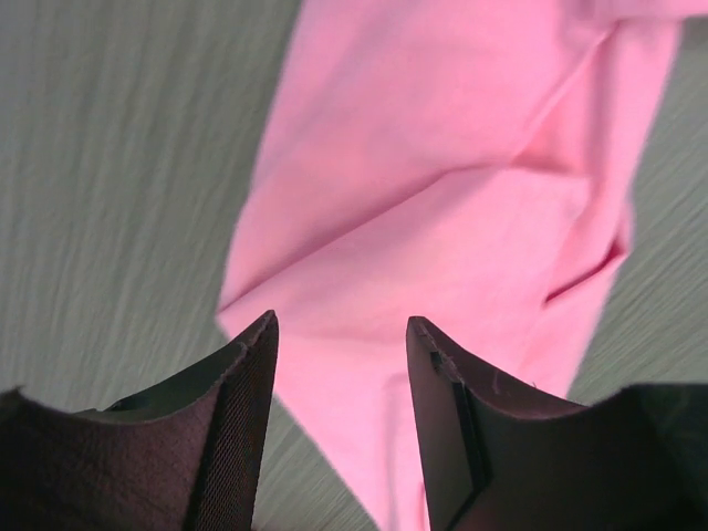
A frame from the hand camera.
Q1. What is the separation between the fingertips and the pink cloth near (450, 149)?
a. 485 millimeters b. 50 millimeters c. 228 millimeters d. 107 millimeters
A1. d

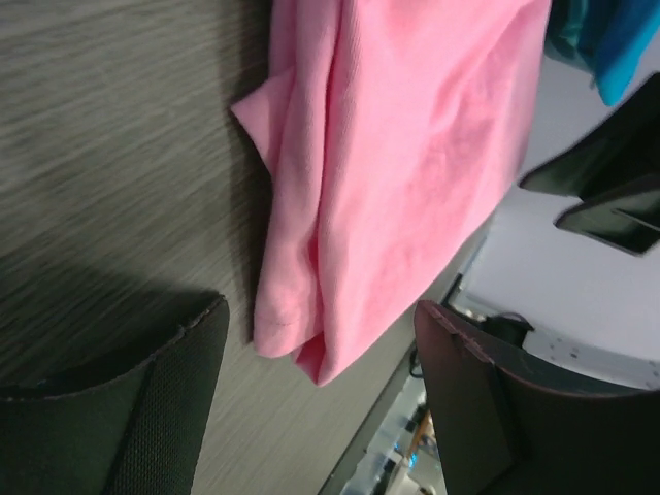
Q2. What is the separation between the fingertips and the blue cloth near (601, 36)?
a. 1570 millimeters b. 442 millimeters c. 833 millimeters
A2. b

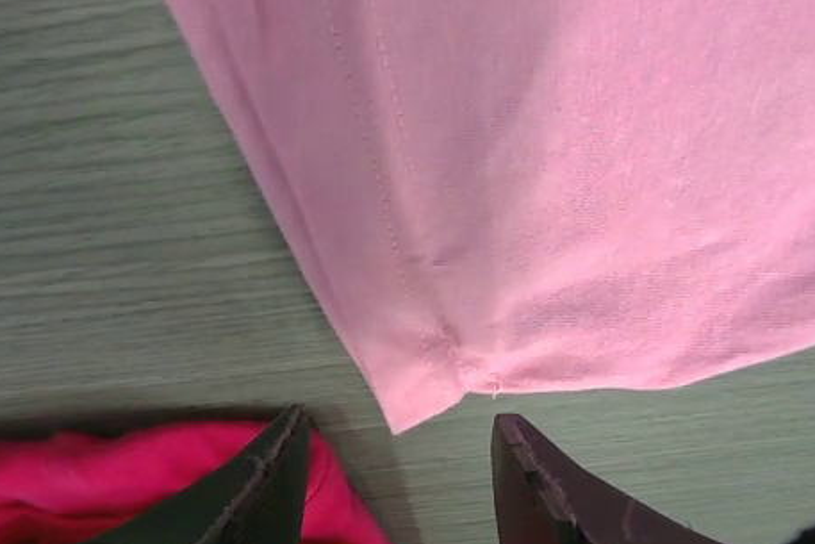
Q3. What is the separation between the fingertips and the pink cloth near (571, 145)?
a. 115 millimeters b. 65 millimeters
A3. b

